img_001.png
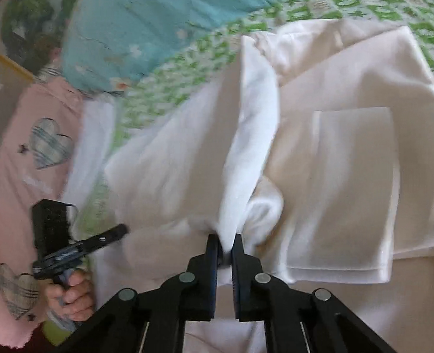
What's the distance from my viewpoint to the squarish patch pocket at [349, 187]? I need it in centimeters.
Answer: The squarish patch pocket at [349, 187] sits about 11.3 centimeters away.
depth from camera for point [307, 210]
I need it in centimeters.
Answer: Maybe 12.4 centimeters.
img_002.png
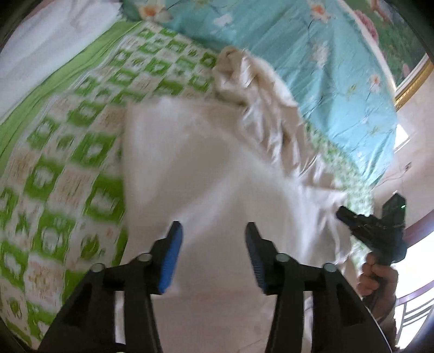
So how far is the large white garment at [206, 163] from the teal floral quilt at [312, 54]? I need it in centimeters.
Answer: About 40.5 centimeters apart.
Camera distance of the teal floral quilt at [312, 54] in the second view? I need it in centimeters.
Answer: Somewhere near 27.3 centimeters.
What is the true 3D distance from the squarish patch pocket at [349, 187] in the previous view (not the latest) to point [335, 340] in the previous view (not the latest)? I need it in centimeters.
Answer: 10.4 centimeters
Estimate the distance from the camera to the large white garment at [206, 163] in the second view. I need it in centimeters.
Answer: I'd say 18.5 centimeters.
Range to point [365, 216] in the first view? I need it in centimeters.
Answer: 9.4 centimeters, roughly.
